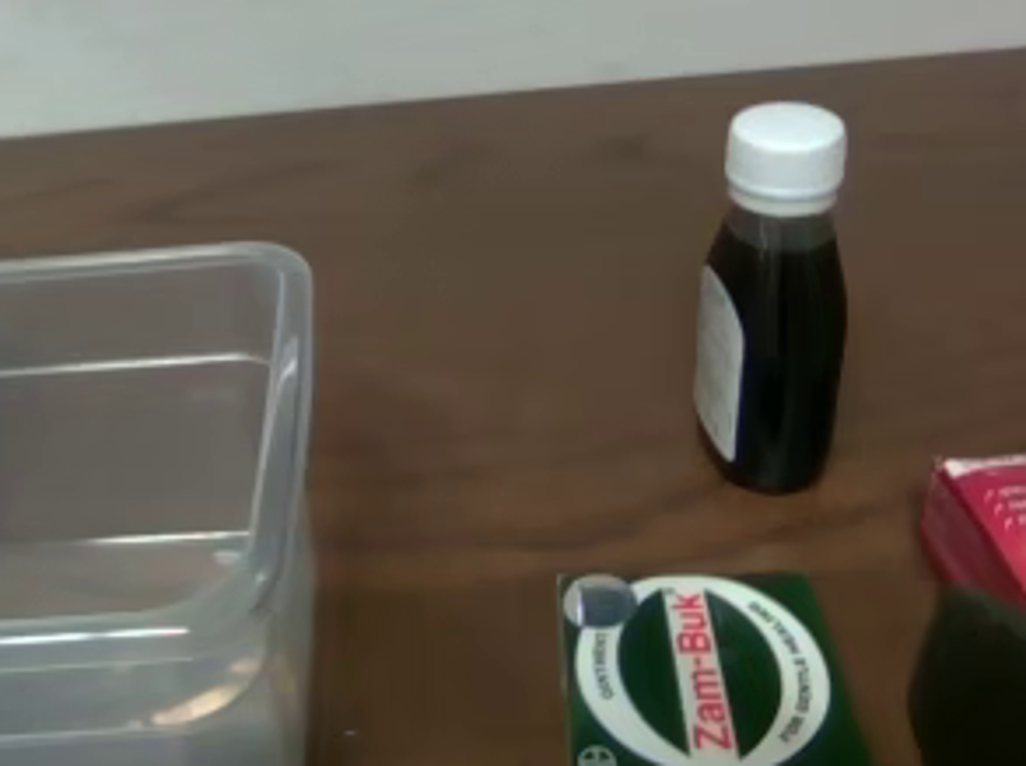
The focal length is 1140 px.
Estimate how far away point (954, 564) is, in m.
0.293
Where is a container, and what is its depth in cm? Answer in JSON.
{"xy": [47, 743], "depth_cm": 20.4}
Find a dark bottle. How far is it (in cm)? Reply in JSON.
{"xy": [768, 323], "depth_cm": 30.9}
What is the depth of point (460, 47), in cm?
59.0
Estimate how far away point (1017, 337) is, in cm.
38.9
